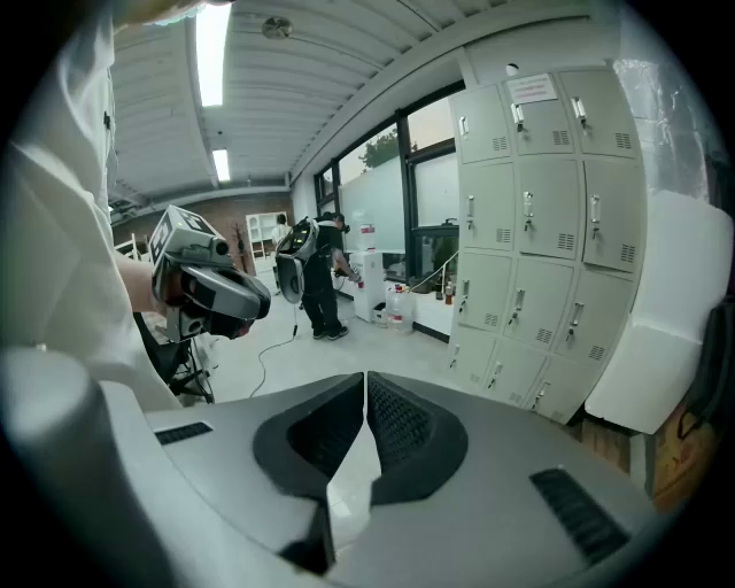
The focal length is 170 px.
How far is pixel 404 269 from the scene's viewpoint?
232.6 centimetres

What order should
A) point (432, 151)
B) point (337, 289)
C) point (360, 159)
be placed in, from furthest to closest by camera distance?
1. point (337, 289)
2. point (360, 159)
3. point (432, 151)

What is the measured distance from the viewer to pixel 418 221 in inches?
75.83

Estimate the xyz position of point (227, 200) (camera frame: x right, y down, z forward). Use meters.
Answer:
(-3.210, -2.105, 3.090)

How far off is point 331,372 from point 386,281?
4.823 ft

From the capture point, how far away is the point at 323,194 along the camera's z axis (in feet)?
11.492

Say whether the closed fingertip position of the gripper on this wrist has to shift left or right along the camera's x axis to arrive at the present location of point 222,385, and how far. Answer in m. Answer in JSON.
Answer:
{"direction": "left", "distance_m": 1.339}

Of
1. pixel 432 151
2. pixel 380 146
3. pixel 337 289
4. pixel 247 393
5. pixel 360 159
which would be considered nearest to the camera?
pixel 247 393

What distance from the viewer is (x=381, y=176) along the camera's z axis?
2137mm

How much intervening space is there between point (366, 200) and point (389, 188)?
50.8cm

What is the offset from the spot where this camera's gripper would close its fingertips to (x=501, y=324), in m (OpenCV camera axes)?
(0.743, 0.127, 0.702)

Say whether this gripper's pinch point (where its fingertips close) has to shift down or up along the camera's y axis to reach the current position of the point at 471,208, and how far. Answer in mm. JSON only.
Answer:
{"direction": "up", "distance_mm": 495}

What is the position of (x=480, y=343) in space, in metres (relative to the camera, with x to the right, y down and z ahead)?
(0.691, 0.320, 0.928)

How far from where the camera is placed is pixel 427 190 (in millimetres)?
1694

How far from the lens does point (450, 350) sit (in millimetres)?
1119

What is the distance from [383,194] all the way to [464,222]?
5.643 feet

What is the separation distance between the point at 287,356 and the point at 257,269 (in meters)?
2.852

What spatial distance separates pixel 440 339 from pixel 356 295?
1.124m

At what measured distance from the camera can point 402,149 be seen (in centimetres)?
166.7

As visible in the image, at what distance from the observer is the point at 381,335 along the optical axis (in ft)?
6.149

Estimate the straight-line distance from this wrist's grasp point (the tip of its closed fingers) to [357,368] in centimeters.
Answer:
148.3

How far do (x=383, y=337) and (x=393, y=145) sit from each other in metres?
2.399

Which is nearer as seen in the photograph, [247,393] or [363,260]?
[247,393]

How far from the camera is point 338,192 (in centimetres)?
300.6

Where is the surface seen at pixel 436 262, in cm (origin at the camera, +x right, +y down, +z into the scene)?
(82.1, -34.6, 195.2)

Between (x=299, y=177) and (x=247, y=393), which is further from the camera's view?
(x=299, y=177)
